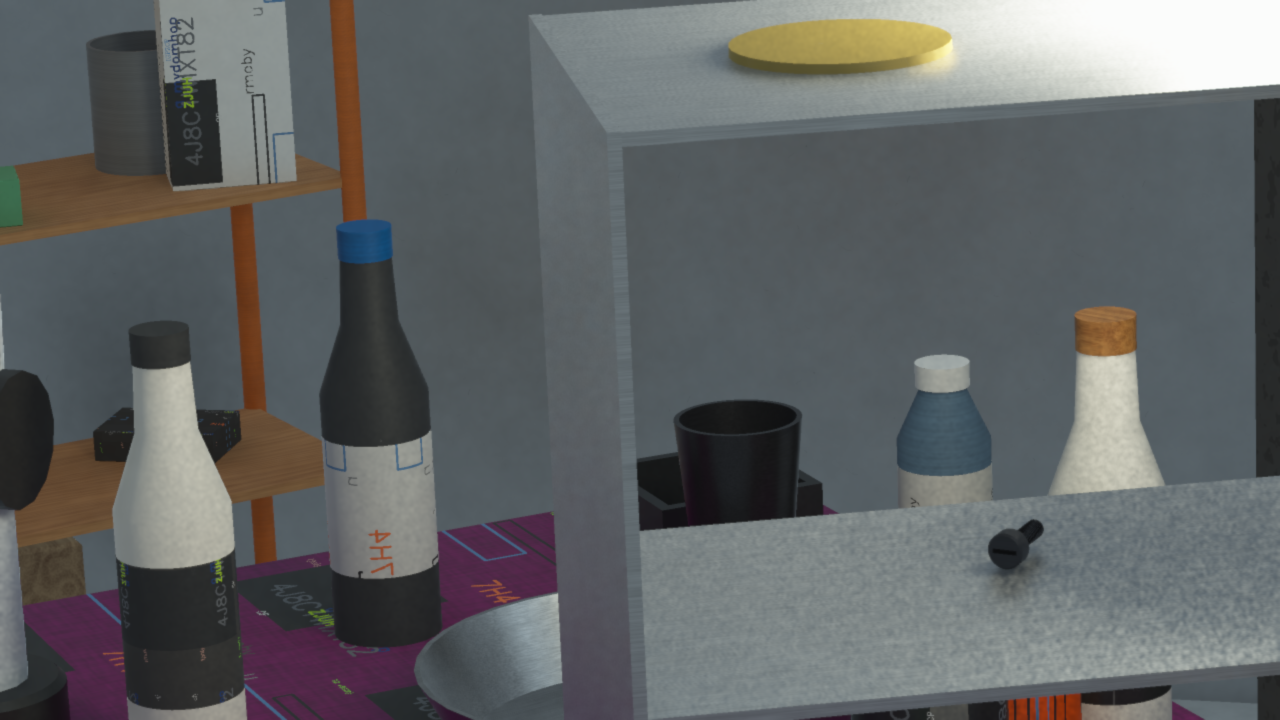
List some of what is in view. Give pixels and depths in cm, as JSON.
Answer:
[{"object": "bottle", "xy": [377, 458], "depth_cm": 237.9}, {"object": "coaster", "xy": [840, 46], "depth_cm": 167.4}]

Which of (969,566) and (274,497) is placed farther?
(274,497)

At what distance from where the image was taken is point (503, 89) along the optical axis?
491.7cm

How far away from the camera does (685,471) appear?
2408 mm

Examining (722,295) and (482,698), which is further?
(722,295)

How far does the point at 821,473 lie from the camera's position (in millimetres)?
4943

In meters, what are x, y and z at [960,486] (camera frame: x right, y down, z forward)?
(0.174, 0.069, 2.387)

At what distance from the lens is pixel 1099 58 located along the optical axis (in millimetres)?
1651

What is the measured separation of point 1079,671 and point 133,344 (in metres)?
0.682

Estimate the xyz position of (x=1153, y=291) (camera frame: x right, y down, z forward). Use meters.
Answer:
(0.560, -0.075, 4.785)

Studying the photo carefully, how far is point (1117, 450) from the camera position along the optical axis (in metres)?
2.132

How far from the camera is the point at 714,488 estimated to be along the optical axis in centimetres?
239.4

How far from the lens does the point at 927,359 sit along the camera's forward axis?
7.876ft

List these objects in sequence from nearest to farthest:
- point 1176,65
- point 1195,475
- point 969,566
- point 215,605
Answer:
point 1176,65
point 969,566
point 215,605
point 1195,475

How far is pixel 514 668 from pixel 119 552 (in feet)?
0.773

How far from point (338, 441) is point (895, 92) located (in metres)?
0.829

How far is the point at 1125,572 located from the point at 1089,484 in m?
0.371

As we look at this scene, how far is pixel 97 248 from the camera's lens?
5101 mm
